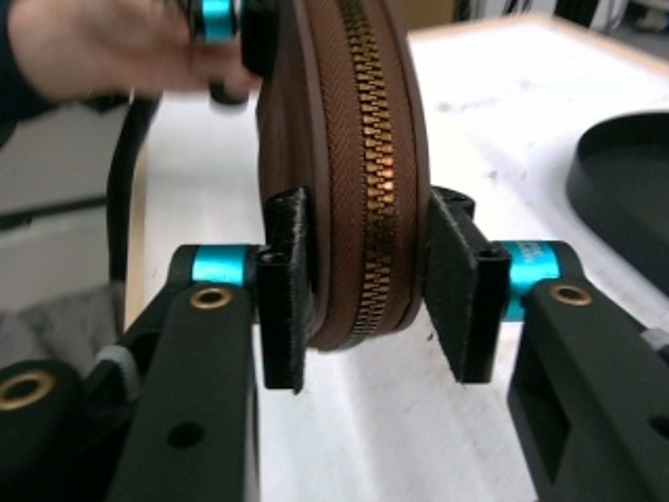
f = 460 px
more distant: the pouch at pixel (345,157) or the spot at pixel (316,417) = spot at pixel (316,417)
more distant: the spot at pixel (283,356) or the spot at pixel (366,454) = spot at pixel (366,454)
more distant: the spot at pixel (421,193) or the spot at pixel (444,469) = spot at pixel (444,469)
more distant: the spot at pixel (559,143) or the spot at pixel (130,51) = spot at pixel (559,143)
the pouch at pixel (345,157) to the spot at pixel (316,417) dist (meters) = 0.146
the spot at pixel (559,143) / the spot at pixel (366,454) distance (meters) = 0.301
